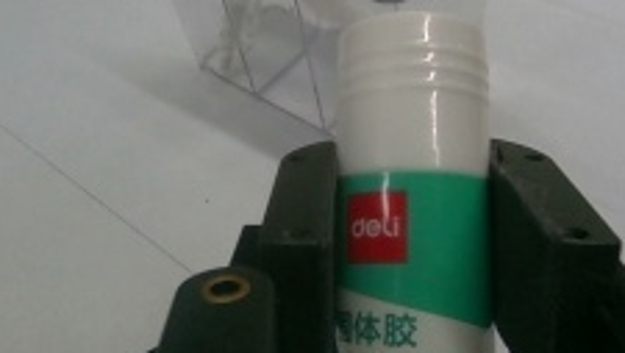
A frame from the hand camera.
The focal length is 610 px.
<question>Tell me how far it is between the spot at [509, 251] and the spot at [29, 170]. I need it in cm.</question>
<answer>approximately 25 cm</answer>
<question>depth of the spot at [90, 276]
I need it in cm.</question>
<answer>approximately 24 cm</answer>
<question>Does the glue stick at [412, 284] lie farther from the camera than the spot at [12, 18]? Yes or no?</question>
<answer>no</answer>
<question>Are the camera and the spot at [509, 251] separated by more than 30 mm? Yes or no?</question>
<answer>yes</answer>
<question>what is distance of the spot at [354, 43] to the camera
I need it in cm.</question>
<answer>approximately 10 cm</answer>
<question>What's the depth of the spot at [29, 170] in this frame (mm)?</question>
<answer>approximately 278 mm</answer>
